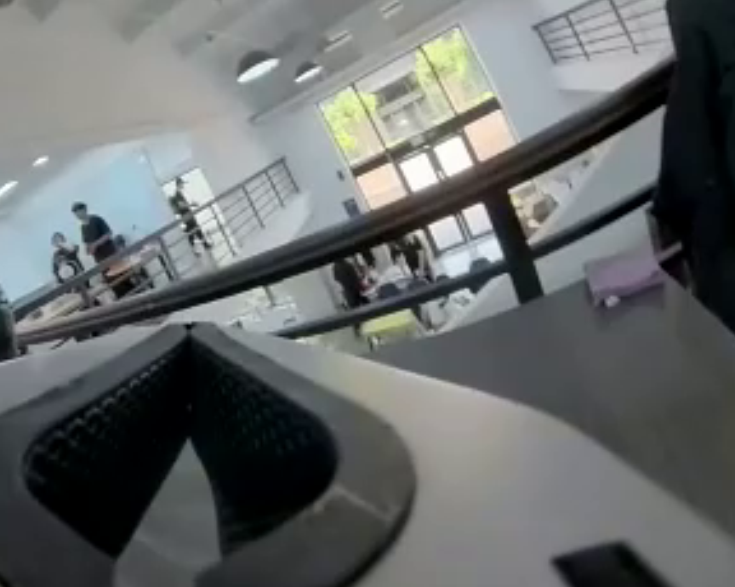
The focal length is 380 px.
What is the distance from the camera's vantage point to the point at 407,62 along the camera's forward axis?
611.1 cm

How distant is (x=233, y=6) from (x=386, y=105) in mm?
3145

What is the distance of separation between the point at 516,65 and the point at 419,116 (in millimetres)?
1793

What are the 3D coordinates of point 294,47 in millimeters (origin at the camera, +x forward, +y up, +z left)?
(5499, 3947, 925)

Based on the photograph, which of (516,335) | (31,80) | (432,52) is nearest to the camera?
(516,335)

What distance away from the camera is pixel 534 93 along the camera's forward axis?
6.026 metres

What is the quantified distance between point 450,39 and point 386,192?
2823 mm

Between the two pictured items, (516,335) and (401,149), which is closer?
(516,335)

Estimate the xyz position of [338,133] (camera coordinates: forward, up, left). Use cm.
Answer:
(642.8, 266.3, 37.6)

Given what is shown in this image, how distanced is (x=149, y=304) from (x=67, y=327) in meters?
0.480

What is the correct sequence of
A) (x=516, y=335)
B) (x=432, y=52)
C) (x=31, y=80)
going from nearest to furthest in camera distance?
(x=516, y=335) → (x=31, y=80) → (x=432, y=52)

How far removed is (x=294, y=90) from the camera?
5.924 m

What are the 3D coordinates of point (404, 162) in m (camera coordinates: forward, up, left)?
(6.636, 2.134, -0.707)

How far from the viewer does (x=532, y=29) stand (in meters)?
5.585

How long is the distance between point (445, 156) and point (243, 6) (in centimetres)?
409.8

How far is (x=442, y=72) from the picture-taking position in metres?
6.169

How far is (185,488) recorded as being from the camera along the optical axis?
733 millimetres

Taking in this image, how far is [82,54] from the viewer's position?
2709 millimetres

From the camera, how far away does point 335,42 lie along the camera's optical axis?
5.563 metres

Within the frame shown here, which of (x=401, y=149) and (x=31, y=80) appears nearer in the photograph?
(x=31, y=80)

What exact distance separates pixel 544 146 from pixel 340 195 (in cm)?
600.0

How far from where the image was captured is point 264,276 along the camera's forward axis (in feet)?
3.335
